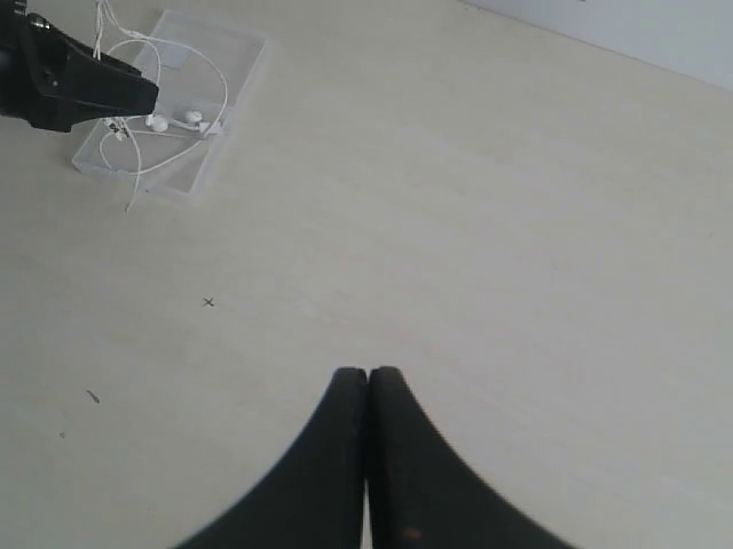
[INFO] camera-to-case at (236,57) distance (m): 0.545
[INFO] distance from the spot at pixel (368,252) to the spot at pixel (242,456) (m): 0.181
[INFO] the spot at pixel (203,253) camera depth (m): 0.466
